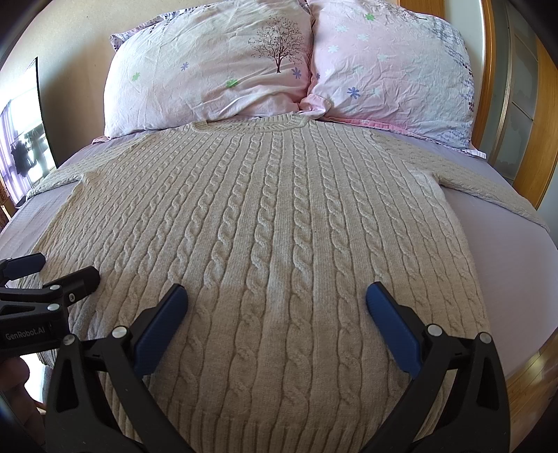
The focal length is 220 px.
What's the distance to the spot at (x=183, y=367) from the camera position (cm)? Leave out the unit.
8.1

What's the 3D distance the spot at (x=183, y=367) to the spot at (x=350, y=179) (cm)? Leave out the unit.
21.0

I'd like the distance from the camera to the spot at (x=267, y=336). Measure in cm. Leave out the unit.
9.5

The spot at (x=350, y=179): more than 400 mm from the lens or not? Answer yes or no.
no

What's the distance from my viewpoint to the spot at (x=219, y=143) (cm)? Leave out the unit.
28.3

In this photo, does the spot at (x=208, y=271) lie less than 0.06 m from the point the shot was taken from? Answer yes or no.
no

